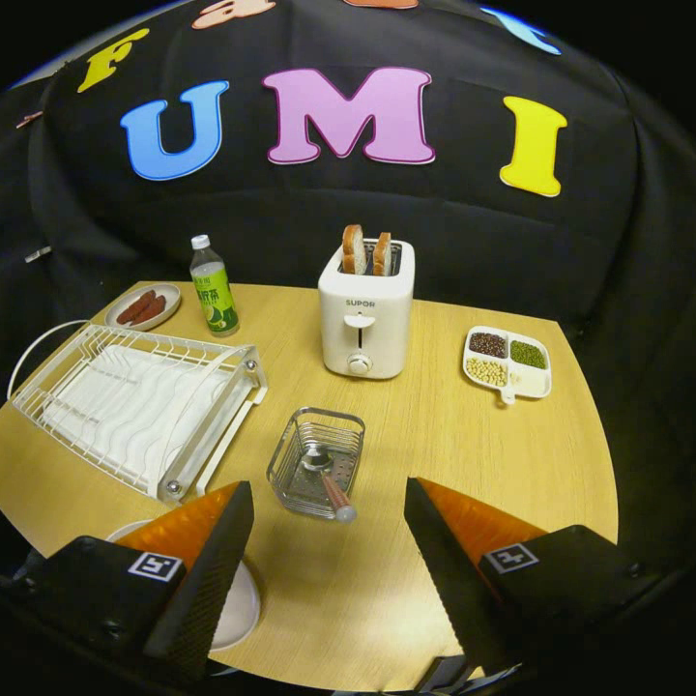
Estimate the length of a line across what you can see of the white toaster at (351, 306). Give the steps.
Real size ~ 10.9 cm
Endpoints: (320, 304), (410, 312)
Size in pixels = sqrt((410 - 320)**2 + (312 - 304)**2) = 90 px
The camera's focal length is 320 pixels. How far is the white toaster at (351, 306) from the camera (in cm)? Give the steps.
Distance = focal length * real size / size in pixels = 320 * 10.9 / 90 = 38.8 cm
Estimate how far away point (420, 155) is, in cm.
48.3
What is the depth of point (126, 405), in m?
0.41
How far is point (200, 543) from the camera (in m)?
0.08
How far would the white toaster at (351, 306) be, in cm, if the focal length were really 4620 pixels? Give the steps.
Distance = focal length * real size / size in pixels = 4620 * 10.9 / 90 = 559.5 cm
